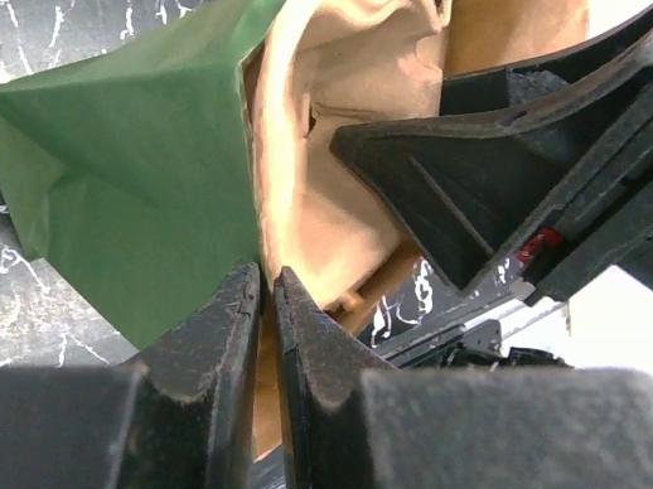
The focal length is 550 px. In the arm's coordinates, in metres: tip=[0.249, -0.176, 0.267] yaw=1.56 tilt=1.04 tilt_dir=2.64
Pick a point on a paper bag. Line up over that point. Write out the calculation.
Paper bag: at (173, 179)
Where the gripper would land: (171, 255)
Gap right in the picture: about -0.008 m
Gap up in the picture: about 0.026 m
Picture right, in the arm's axes = (cos(yaw), sin(yaw)) = (cos(1.56), sin(1.56)) = (0.011, 1.000)
Picture up, in the arm's axes = (-sin(yaw), cos(yaw)) = (-1.000, 0.011)
Move = gap right * picture right + gap up * picture up = -0.008 * (0.011, 1.000) + 0.026 * (-1.000, 0.011) = (-0.026, -0.008) m
New position = tip + move = (0.249, -0.176) + (-0.026, -0.008) = (0.223, -0.184) m
Length of the move = sqrt((-0.026)^2 + (-0.008)^2) = 0.027 m
Lined up before the move (within 0.02 m)? 0.027 >= 0.02, so no
